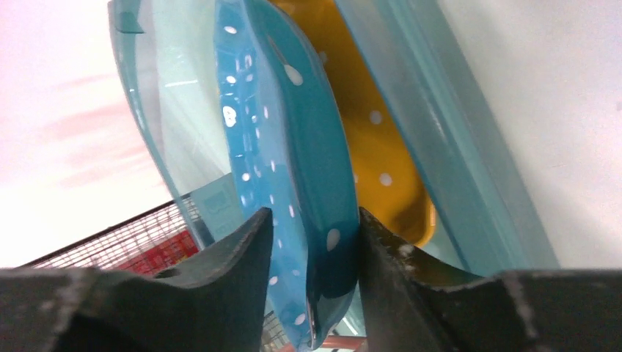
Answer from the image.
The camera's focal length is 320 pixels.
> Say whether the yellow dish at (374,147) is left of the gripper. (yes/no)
No.
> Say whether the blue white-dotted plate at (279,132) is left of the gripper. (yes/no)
Yes.
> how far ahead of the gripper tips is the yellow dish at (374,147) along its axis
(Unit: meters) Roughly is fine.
0.04
